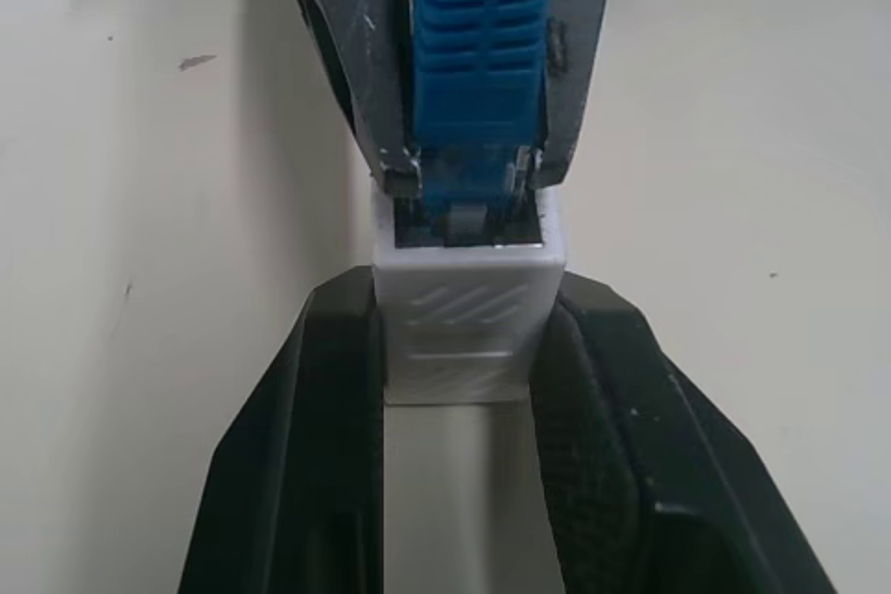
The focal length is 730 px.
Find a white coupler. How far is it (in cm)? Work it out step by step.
Pixel: (471, 279)
Edge pixels: (377, 299), (554, 297)
Apparent span = sqrt((554 - 377)**2 + (299 - 297)**2) = 177 px
True span ~ 2.0 cm
Distance = focal length * true span / apparent span = 730 * 2.0 / 177 = 8.2 cm
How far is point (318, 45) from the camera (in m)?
0.080
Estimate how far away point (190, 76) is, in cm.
12.9
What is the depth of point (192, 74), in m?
0.130
